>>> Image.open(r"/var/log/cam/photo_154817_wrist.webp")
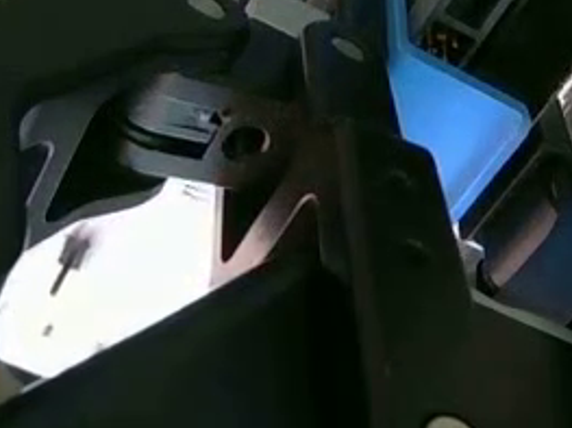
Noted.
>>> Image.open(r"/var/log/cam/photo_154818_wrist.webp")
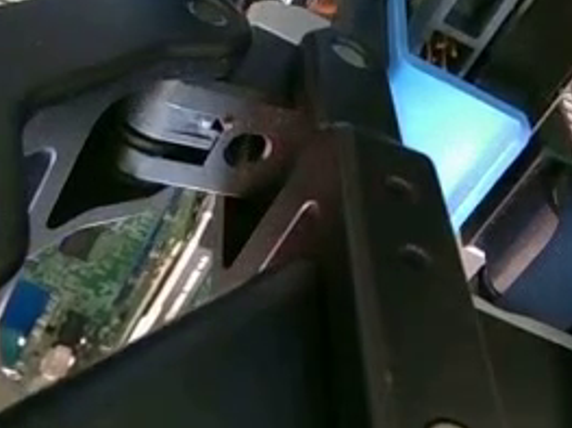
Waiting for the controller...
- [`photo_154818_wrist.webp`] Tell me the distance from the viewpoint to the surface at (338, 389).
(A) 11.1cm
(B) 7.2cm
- (B)
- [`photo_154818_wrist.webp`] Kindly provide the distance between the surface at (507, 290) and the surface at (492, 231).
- 1.1cm.
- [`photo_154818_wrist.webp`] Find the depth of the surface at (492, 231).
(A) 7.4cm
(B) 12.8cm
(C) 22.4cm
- (B)
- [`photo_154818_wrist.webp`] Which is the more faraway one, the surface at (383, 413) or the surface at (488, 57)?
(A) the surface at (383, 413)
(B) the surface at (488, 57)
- (B)
